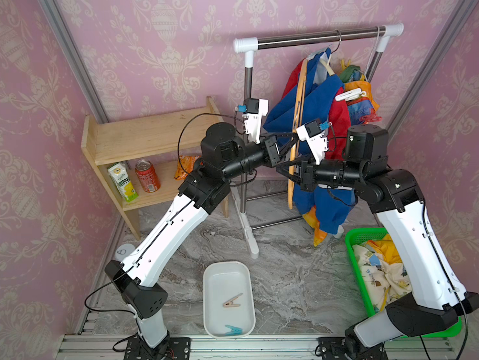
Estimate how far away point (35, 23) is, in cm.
67.6
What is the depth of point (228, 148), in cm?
44.5
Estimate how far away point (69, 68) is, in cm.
81.0
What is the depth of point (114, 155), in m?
0.690
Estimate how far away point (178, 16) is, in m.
0.736
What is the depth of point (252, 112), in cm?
49.9
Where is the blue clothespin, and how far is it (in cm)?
(234, 331), 78.7 cm
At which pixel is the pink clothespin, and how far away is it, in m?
(229, 303), 0.836 m
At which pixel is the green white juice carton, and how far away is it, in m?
(119, 172), 0.772 m
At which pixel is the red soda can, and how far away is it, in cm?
(147, 174), 81.9 cm
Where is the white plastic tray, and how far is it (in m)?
(229, 298), 0.852 m
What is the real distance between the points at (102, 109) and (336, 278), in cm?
112.0
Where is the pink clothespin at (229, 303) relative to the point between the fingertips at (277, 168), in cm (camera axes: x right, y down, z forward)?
-12.6, 43.7, 23.7
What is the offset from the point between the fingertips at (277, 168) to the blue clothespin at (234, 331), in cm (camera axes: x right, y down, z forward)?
-10.9, 50.8, 18.8
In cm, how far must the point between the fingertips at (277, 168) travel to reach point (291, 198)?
9.0
